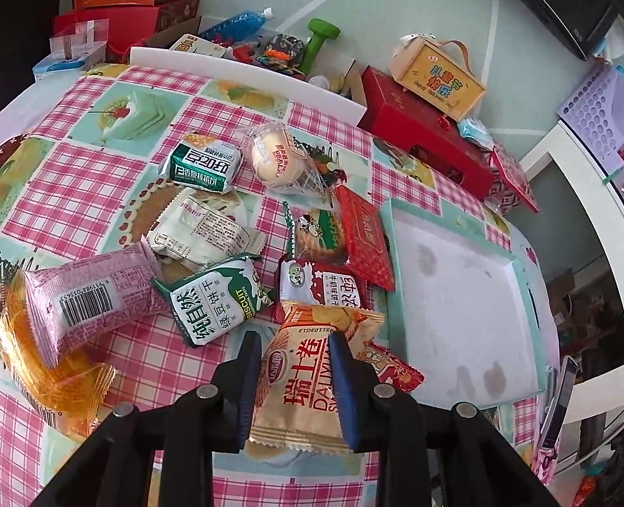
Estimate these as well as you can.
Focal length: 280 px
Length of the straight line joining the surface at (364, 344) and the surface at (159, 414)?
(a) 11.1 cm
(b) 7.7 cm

(a)

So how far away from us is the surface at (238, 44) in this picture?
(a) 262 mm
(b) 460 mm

(b)

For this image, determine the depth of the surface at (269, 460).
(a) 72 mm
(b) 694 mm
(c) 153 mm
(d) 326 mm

(c)

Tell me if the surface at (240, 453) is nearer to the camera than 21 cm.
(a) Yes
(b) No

(a)

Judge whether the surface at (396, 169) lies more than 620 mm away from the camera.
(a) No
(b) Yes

(a)

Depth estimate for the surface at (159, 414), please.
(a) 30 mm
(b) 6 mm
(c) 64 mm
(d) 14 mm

(c)

